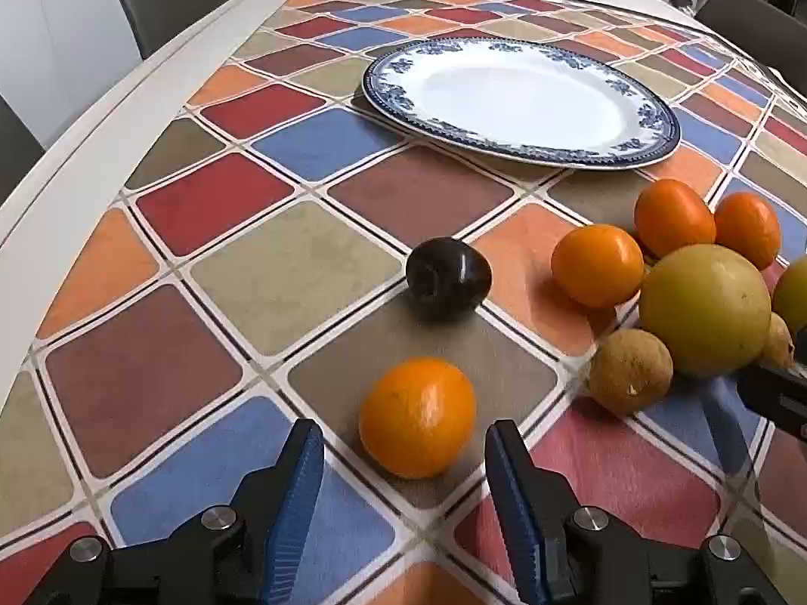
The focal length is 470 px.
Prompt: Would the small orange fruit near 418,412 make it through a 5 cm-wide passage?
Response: yes

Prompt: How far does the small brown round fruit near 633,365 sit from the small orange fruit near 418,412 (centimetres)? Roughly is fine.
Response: 7 cm

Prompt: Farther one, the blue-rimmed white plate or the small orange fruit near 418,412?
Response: the blue-rimmed white plate

